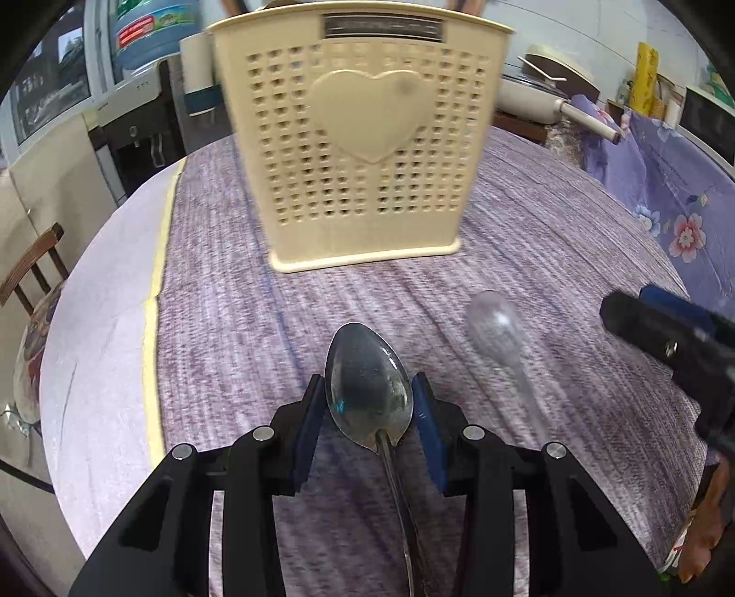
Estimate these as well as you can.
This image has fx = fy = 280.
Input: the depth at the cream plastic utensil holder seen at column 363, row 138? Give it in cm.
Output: The camera is 11.6 cm from the cream plastic utensil holder seen at column 363, row 138.
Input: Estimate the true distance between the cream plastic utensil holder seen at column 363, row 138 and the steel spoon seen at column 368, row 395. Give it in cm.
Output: They're about 11.7 cm apart.
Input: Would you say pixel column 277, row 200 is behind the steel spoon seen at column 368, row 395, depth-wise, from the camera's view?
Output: yes
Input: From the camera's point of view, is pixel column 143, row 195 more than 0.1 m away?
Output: yes
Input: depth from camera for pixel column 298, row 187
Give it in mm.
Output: Estimated at 134 mm.
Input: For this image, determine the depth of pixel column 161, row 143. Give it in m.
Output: 0.497 m.
